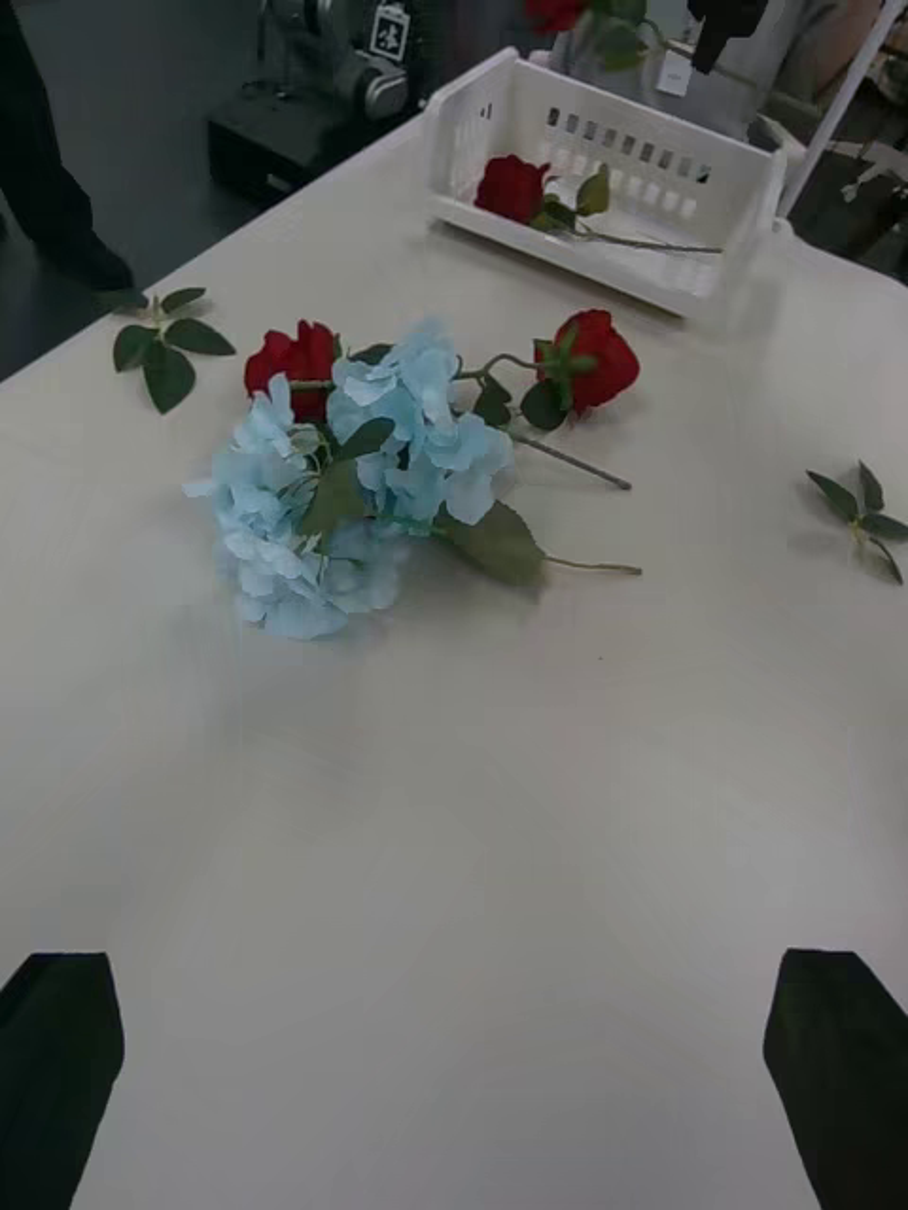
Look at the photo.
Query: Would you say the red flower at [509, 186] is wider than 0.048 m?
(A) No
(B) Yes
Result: B
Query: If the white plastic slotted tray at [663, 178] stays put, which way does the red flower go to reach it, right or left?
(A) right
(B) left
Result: A
